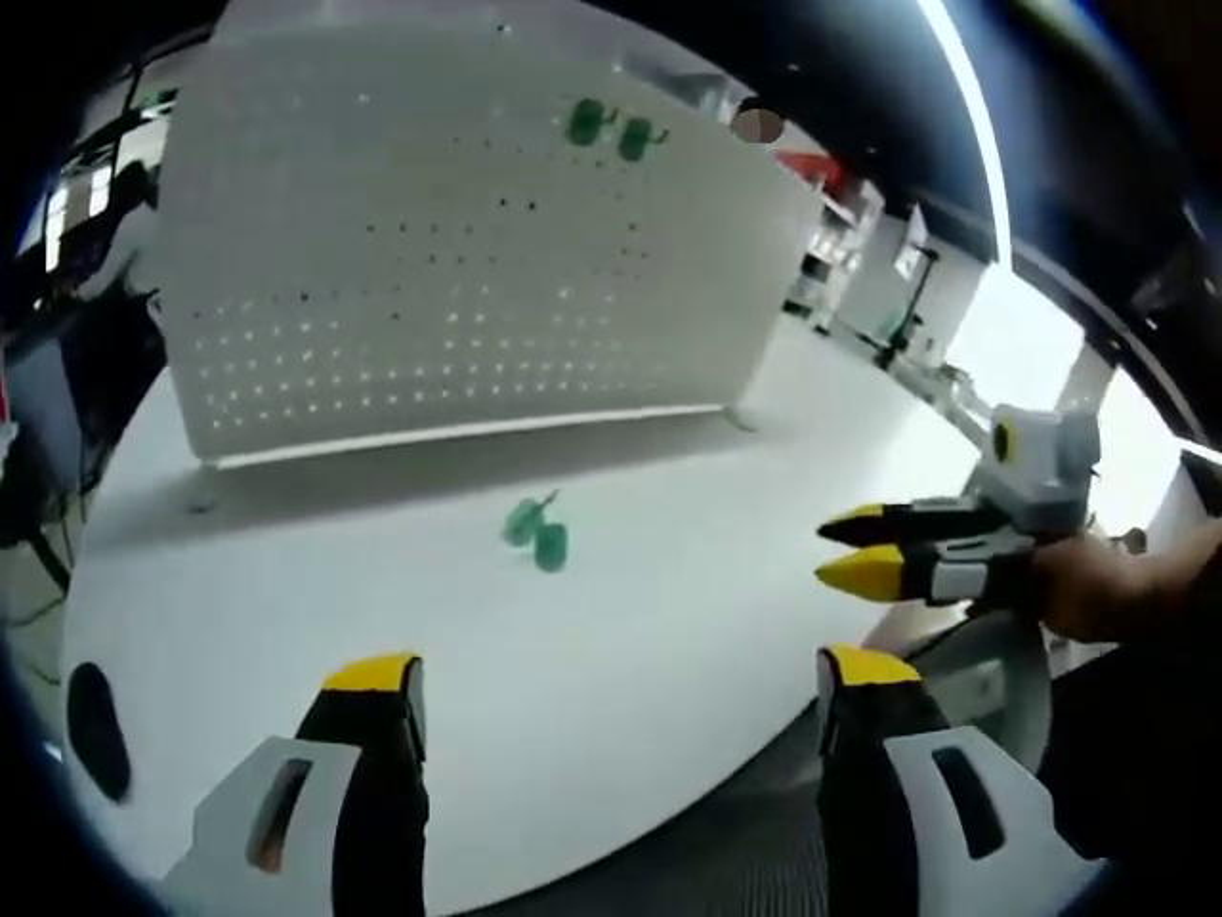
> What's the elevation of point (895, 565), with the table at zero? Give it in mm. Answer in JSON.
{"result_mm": 152}
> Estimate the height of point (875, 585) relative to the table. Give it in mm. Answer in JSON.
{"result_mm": 138}
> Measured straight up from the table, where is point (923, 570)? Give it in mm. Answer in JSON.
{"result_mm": 159}
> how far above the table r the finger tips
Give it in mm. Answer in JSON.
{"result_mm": 140}
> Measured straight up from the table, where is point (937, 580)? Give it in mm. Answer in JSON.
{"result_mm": 161}
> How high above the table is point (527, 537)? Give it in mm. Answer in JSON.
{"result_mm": 0}
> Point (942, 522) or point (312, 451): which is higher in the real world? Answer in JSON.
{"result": "point (942, 522)"}
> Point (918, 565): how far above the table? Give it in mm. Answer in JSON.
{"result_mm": 159}
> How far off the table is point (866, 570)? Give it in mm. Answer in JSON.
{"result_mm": 140}
